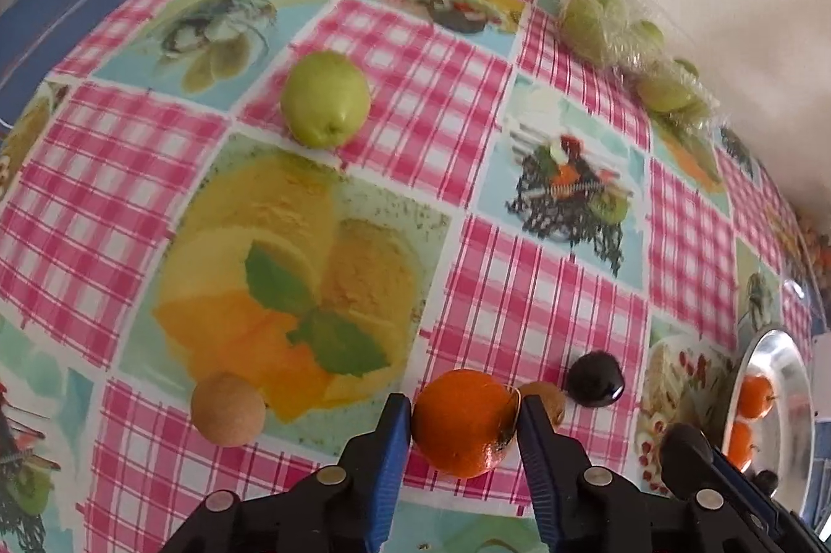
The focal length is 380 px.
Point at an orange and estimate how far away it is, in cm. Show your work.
Pixel: (464, 414)
Edges: (416, 400), (509, 444)
Apparent size = sqrt((509 - 416)^2 + (444 - 400)^2) = 103 px
Actual size: about 3.4 cm
Distance from the camera = focal length * actual size / apparent size = 380 * 3.4 / 103 = 12.5 cm
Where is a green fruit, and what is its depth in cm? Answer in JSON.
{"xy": [327, 94], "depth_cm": 12.8}
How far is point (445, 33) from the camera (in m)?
0.203
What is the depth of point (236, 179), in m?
0.138
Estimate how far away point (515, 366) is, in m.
0.169
